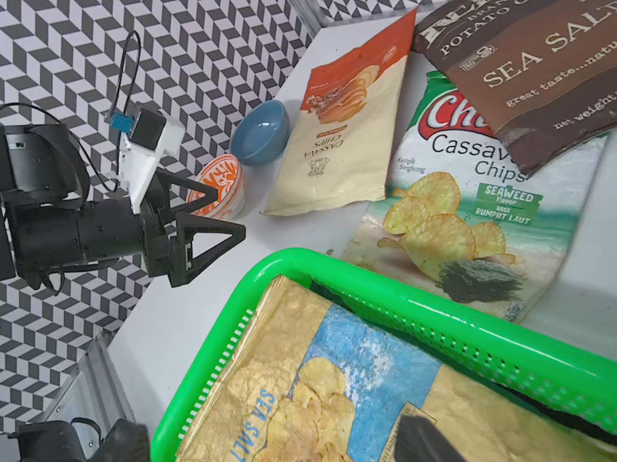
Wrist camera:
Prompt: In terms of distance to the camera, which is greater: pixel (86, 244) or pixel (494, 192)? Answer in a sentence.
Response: The farther one is pixel (494, 192).

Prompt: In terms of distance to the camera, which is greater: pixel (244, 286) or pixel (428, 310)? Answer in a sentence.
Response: The farther one is pixel (244, 286).

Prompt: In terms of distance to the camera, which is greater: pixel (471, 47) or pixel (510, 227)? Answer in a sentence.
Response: The farther one is pixel (471, 47).

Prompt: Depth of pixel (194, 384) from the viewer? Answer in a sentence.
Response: It's roughly 34.6 centimetres from the lens.

